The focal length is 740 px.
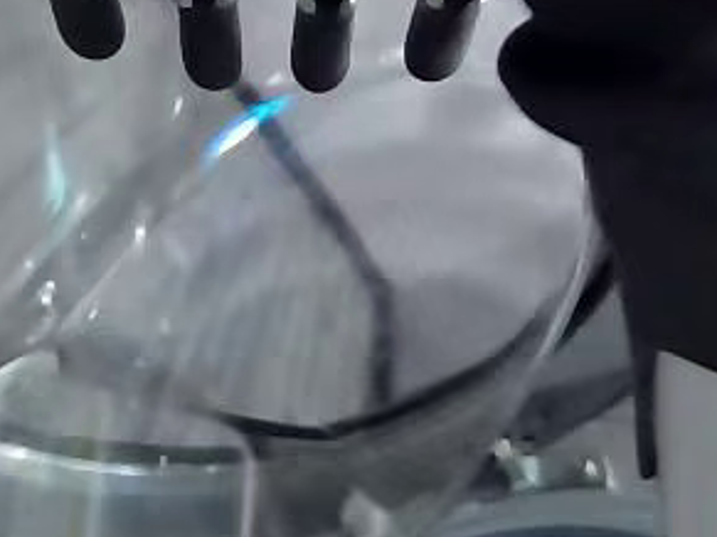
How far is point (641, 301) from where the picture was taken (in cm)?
6.3

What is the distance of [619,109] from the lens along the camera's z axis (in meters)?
0.05

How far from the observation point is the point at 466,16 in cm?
14.9

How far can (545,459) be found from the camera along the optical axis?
0.35m

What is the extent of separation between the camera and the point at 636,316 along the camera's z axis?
65 millimetres

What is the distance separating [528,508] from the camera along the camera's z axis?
13.88 inches

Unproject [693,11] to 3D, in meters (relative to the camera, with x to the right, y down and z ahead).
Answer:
(0.021, -0.016, 0.044)

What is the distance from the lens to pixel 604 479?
0.34m

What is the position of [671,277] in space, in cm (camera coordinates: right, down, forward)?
(2.4, 0.1, 5.8)

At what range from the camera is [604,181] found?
57mm

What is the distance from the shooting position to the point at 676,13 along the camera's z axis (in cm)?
4.5
